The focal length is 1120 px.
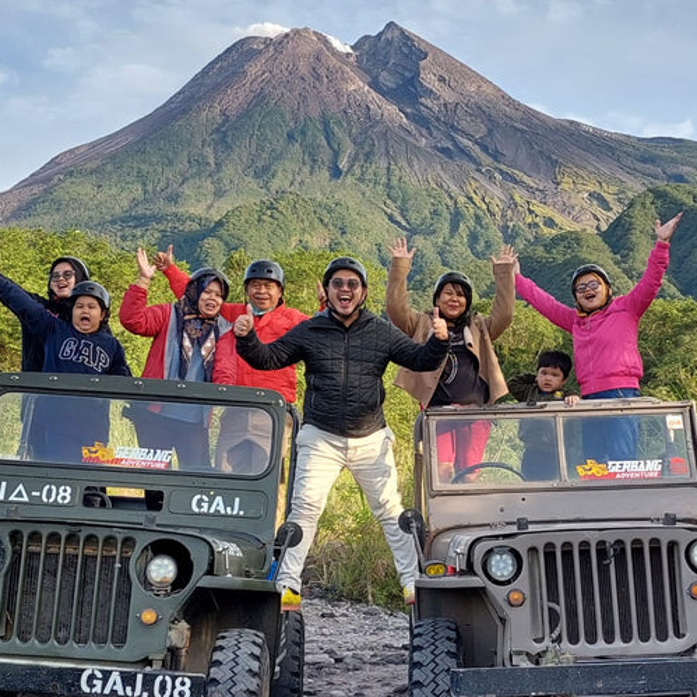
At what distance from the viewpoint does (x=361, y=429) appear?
6.36 m

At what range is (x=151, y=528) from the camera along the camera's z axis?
14.1ft

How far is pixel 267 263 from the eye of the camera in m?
7.05

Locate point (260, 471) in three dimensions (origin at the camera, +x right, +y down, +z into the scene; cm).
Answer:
(-42, 59, 536)

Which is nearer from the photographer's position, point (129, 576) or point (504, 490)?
point (129, 576)

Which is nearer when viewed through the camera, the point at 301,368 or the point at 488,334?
the point at 488,334

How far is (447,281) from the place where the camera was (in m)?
6.54

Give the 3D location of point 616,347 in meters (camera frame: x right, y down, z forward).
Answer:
(1.62, -0.01, 6.74)

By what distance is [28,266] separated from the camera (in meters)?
23.2

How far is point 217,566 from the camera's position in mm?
4435

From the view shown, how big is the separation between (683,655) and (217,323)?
3411 millimetres

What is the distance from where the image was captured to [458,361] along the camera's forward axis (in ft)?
22.0

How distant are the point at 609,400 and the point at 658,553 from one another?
51.3 inches

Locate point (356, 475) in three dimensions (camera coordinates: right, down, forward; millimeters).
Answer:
(49, 738, 6513)

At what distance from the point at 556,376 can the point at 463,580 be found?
7.09 ft

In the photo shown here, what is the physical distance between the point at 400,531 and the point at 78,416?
2.08m

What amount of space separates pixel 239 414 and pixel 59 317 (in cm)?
186

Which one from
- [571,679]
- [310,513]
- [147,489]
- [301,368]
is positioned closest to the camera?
[571,679]

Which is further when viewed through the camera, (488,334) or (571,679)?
(488,334)

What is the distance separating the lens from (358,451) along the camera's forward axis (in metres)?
6.38

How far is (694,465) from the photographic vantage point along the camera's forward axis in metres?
5.72

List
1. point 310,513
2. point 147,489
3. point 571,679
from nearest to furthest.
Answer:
point 571,679, point 147,489, point 310,513

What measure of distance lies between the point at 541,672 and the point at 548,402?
1.90m
